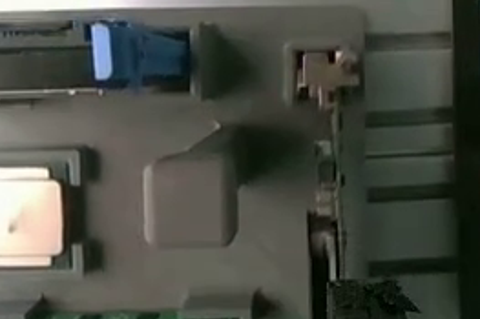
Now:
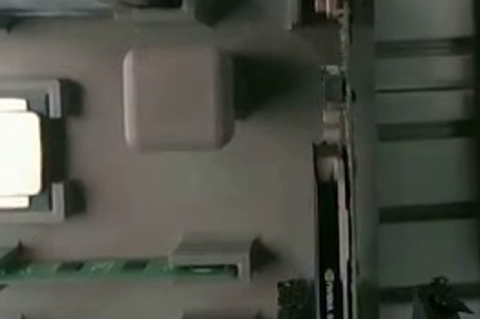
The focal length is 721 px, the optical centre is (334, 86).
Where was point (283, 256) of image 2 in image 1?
[282, 306]
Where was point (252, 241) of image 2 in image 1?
[253, 294]
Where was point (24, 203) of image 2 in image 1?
[47, 262]
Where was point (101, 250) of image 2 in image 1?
[116, 303]
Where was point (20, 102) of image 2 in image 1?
[43, 171]
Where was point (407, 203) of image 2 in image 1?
[394, 258]
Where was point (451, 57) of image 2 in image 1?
[434, 125]
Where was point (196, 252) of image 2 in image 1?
[202, 307]
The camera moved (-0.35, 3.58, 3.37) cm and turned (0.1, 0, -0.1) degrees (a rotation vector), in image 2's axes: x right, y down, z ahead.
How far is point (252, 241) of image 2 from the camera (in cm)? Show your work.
Match in image 1: (253, 294)
Lens distortion: small
With the camera's turn undone = (253, 294) rotated by (-0.1, 0, 0.1) degrees = (253, 295)
Parallax in y = 295 - 241 = 54 px
Pixels from centre = 295 - 86 = 209 px
Depth = (focal length × move down - pixels from centre × move ahead) / parallax = (721 × 3.58 - 209 × 3.37) / 54 = (2581.18 - 704.33) / 54 = 1876.85 / 54 = 34.8 cm
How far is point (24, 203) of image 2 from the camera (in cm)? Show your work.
Match in image 1: (47, 262)
Lens distortion: small
With the camera's turn undone = (47, 262) rotated by (-0.1, 0, 0.1) degrees = (47, 263)
Parallax in y = 263 - 203 = 60 px
Pixels from centre = 263 - 86 = 177 px
Depth = (focal length × move down - pixels from centre × move ahead) / parallax = (721 × 3.58 - 177 × 3.37) / 60 = (2581.18 - 596.49) / 60 = 1984.69 / 60 = 33.1 cm
